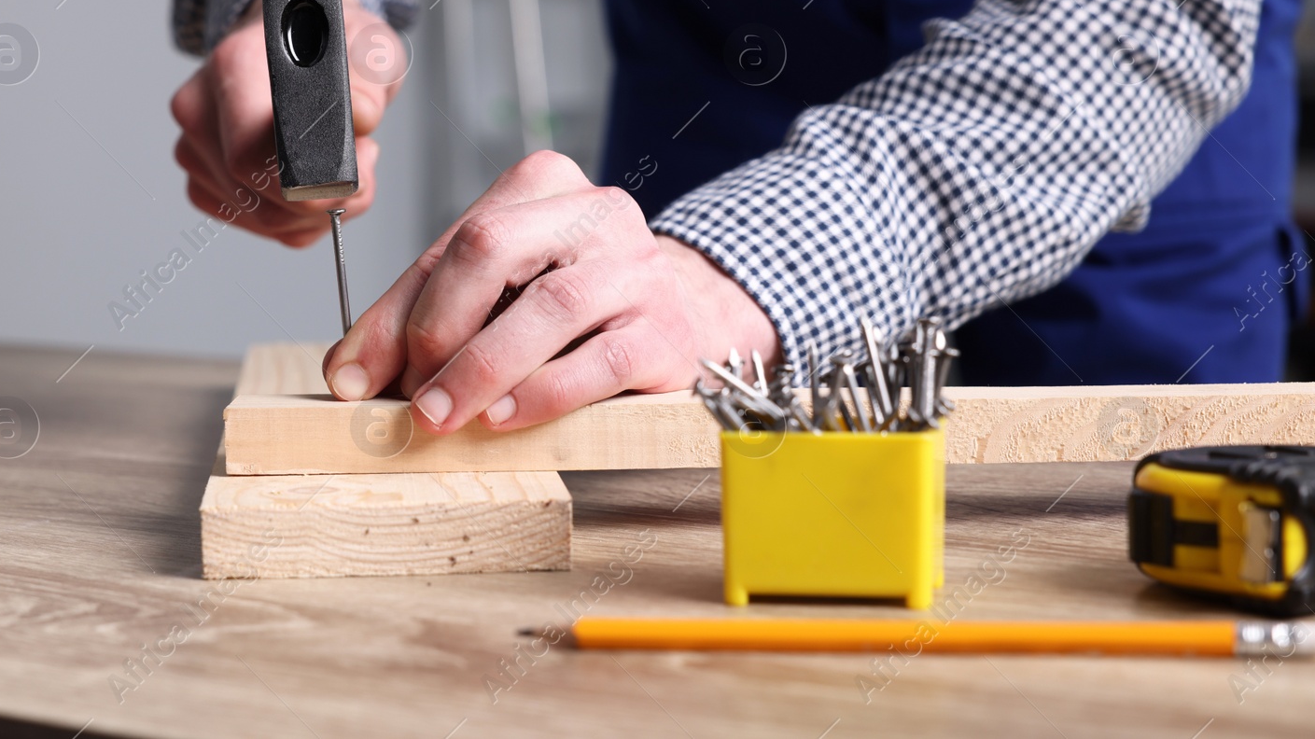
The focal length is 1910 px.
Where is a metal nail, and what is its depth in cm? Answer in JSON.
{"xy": [341, 271], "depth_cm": 53.9}
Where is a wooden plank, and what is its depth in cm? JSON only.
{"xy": [385, 524], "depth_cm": 42.9}
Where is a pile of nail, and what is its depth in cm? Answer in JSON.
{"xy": [839, 388], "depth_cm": 40.2}
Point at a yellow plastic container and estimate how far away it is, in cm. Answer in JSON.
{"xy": [832, 515], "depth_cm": 39.5}
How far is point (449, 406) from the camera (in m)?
0.46
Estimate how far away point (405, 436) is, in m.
0.47
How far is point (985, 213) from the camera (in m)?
0.56
